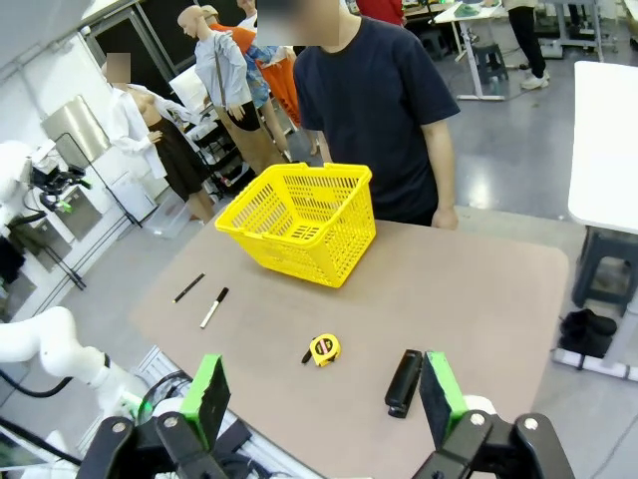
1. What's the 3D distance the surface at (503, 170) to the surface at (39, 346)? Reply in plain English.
Estimated: 2.72 meters.
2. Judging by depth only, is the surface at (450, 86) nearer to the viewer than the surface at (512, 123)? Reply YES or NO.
NO
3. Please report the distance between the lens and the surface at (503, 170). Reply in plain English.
I'd estimate 2.30 meters.
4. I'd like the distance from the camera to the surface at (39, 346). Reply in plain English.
Maybe 0.75 meters.
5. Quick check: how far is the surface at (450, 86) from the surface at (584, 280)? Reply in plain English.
I'd say 2.97 meters.
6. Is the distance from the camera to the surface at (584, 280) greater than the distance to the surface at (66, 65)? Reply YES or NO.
NO
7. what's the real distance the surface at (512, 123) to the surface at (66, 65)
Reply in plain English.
Around 4.62 meters, point to point.
